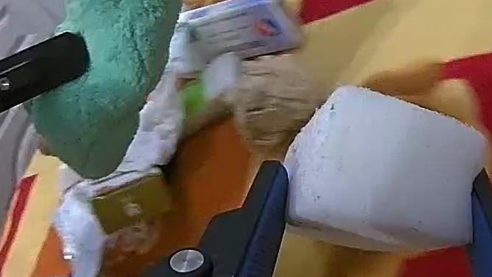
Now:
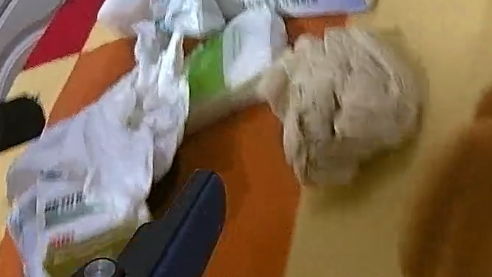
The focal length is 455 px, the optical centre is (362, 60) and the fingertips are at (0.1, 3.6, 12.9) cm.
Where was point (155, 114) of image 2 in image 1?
[161, 124]
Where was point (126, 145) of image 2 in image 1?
[142, 140]
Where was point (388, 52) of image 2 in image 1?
[304, 68]
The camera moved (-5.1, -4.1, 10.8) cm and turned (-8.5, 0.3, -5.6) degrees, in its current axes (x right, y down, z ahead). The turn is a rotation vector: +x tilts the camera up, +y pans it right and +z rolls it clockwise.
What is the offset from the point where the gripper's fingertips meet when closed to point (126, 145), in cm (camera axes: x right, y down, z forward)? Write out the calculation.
In image 1: (142, 140)
Lens distortion: large, but it has little effect on this depth
Corrected for the turn = (142, 140) rotated by (8.5, -0.3, 5.6) degrees = (138, 50)
Disparity in y = 50 - 145 = -95 px
Pixels from centre = 50 - 60 = -10 px
Depth = (focal length · move down - pixels from centre · move ahead) / disparity = (455 · (-4.1) - (-10) · 10.8) / (-95) = (-1865.5 - (-108)) / (-95) = -1757.5 / (-95) = 18.5 cm
Right of the camera ≈ -10.7 cm
Down from the camera ≈ 3.9 cm
From the fingertips = (right, down, depth) - fingertips = (-10.7, 3.9, 18.5) - (0.1, 3.6, 12.9) = (-10.8, 0.3, 5.6) cm
Would the fingertips close on that exact spot? no
